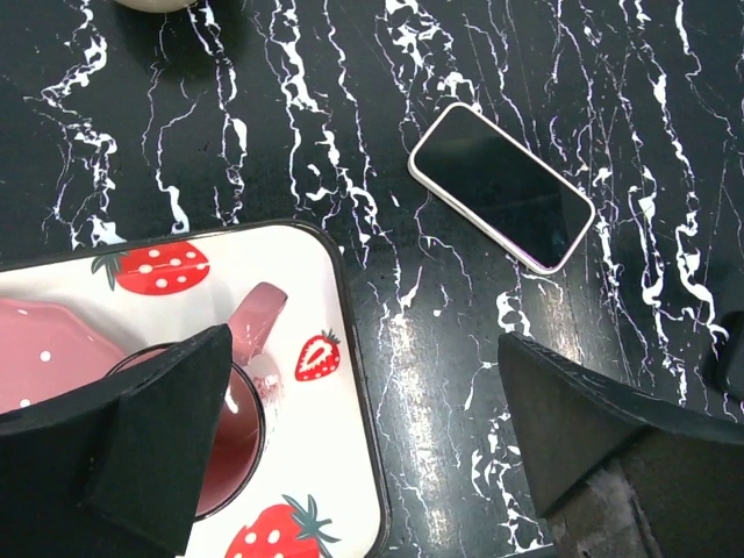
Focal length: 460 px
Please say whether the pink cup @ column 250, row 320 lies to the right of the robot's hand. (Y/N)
N
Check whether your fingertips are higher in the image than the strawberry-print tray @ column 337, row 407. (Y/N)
Y
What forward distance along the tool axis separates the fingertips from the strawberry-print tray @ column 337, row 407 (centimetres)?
6.7 centimetres
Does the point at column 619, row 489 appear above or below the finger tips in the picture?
below
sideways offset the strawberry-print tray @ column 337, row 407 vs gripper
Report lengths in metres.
0.025 metres to the left
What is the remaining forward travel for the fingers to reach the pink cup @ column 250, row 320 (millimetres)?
55 millimetres
